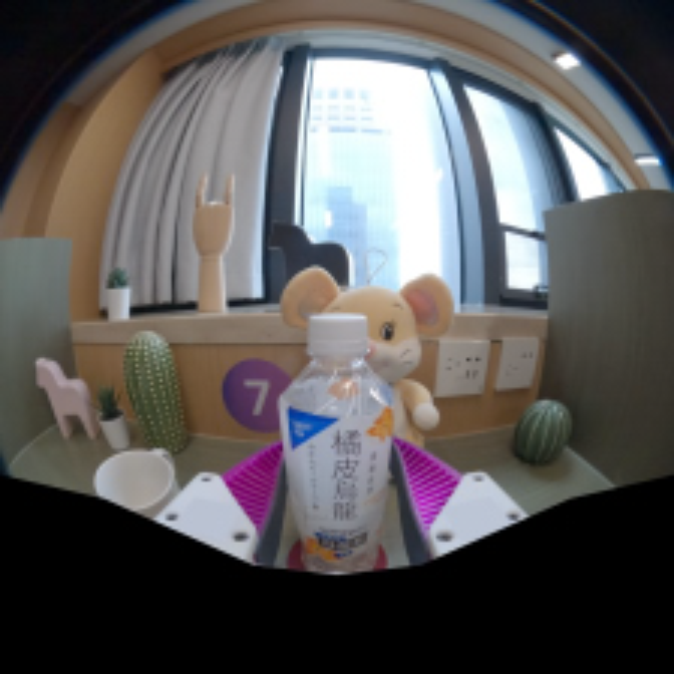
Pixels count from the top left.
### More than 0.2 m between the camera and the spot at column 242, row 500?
No

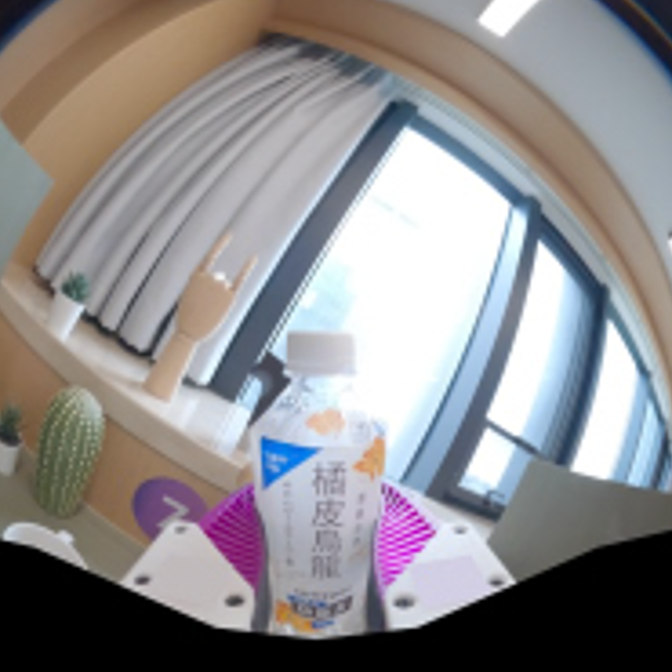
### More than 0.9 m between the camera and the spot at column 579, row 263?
Yes

